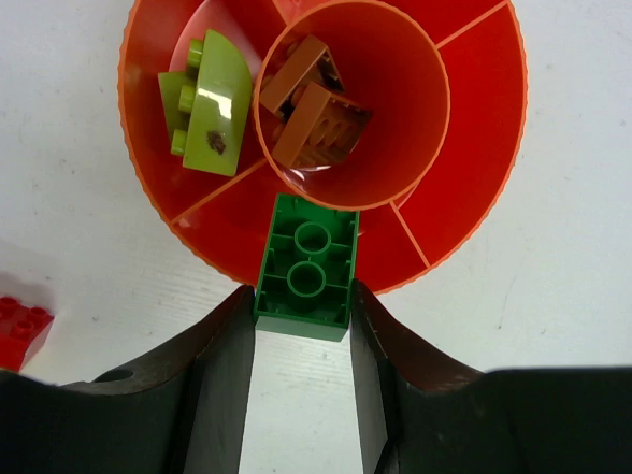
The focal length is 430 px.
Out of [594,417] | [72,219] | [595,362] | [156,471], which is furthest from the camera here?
[595,362]

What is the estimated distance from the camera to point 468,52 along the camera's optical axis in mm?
181

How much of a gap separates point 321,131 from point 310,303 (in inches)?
2.88

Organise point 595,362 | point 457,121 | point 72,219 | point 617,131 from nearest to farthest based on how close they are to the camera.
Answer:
point 457,121 → point 72,219 → point 617,131 → point 595,362

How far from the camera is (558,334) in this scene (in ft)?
1.047

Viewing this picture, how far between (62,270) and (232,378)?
190 mm

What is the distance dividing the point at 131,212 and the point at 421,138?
0.561 ft

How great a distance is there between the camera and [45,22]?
8.24 inches

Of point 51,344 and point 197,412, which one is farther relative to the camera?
point 51,344

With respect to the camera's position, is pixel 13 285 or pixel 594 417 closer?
pixel 594 417

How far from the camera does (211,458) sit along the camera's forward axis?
82 mm

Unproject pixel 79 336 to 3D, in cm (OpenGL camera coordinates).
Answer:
(-14.4, -6.1, -25.7)

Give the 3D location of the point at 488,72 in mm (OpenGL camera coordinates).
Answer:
(72, 69, -177)

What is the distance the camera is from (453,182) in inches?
7.68

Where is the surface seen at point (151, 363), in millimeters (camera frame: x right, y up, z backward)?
(-31, -24, -81)

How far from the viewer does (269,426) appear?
0.977 feet

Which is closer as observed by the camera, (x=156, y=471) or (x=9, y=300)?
(x=156, y=471)

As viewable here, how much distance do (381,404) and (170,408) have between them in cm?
3.2

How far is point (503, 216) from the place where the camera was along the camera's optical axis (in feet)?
0.929

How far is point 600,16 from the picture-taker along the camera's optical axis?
10.11 inches

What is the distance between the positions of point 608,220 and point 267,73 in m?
0.272

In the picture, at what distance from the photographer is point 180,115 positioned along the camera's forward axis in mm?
163

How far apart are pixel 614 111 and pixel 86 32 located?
319 millimetres
